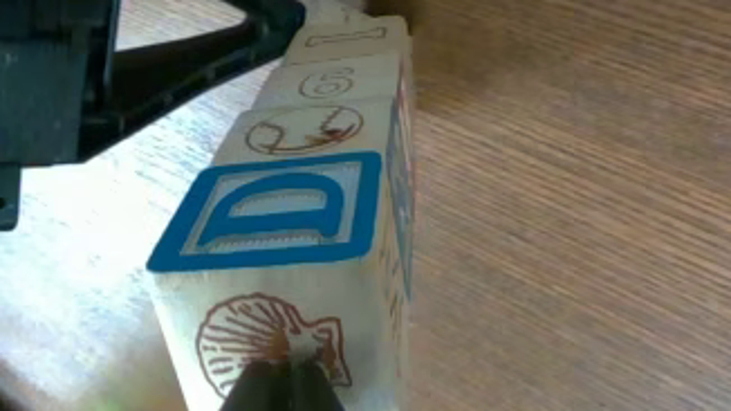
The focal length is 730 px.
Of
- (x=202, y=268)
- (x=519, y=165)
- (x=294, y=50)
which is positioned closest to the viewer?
(x=202, y=268)

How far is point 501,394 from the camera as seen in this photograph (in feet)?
0.798

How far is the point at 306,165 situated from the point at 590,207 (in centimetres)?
11.7

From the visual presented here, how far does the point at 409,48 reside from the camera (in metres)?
0.204

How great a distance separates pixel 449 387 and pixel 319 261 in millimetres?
166

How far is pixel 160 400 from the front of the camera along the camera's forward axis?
319mm

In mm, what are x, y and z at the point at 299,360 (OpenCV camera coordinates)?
(-9, 21, 100)

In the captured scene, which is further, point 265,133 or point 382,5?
point 382,5

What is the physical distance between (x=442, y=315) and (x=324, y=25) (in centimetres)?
10.1

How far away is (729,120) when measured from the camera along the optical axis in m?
0.193

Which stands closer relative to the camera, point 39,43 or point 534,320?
point 39,43

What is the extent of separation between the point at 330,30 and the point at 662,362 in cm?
13.1

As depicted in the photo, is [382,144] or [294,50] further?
[294,50]

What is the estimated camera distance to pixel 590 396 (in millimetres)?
231

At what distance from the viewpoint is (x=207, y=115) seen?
0.871 feet

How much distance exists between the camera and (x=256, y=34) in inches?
8.02

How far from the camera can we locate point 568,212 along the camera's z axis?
0.713 ft

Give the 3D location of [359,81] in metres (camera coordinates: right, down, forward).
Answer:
(-0.002, -0.027, 0.161)

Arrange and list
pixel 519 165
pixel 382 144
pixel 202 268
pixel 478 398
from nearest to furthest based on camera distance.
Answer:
pixel 202 268 < pixel 382 144 < pixel 519 165 < pixel 478 398

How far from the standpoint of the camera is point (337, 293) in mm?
98

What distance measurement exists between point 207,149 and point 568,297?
0.135m

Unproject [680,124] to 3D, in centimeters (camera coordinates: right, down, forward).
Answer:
(8.1, -2.2, 19.8)

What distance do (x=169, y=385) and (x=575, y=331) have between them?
174mm
